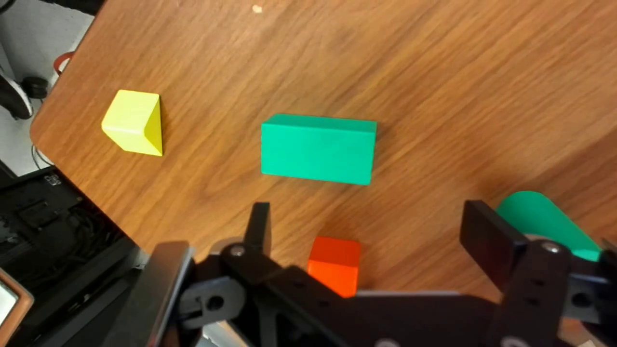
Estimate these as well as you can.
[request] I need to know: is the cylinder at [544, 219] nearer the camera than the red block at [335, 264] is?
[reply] yes
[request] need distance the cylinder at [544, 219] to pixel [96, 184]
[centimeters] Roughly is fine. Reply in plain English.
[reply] The straight-line distance between the cylinder at [544, 219] and pixel [96, 184] is 30 cm.
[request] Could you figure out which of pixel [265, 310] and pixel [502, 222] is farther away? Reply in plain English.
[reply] Looking at pixel [265, 310] and pixel [502, 222], the one further back is pixel [502, 222].
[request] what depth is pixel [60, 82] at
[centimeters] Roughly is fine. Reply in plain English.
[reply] Pixel [60, 82] lies at roughly 25 cm from the camera.
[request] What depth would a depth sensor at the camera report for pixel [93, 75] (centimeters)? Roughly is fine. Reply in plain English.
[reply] The picture puts pixel [93, 75] at a depth of 24 cm.
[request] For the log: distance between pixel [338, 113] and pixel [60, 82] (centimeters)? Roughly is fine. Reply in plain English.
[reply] The 3D distance between pixel [338, 113] and pixel [60, 82] comes to 20 cm.
